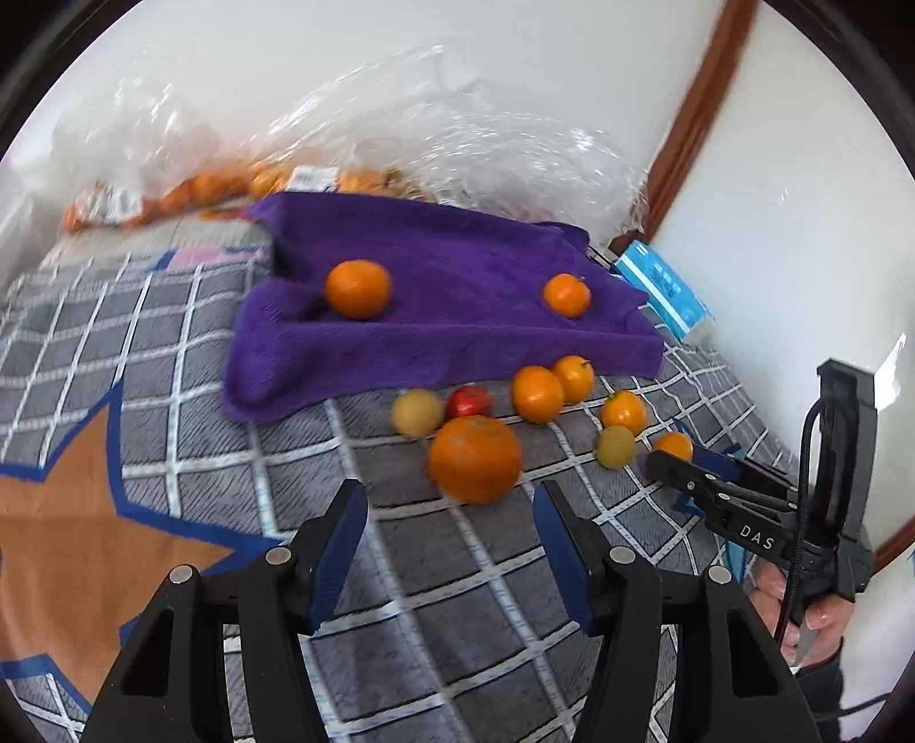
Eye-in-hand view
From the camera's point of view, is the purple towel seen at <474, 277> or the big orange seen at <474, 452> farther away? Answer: the purple towel
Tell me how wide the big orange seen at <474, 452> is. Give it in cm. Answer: 4.1 cm
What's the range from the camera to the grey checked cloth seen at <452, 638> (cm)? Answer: 10.8 cm
